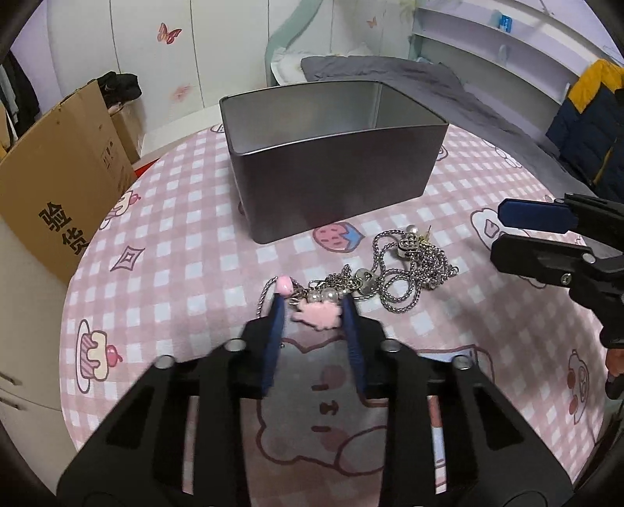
1. How far off is point (404, 164) from whoever took this picture in cm? Format: JSON
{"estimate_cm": 14.4}
2. Distance of point (151, 323) from the lens in cm? Format: JSON
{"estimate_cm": 11.4}
3. Point (188, 93) farther than point (171, 151) by in cm? Format: JSON
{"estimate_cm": 73.3}
4. Work out how far point (151, 323) is from point (450, 222). Measure in cm. Format: JSON
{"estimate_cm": 21.8}
5. From where this photo was taken, how far away is point (144, 119) in cm? Format: JSON
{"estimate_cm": 90.0}
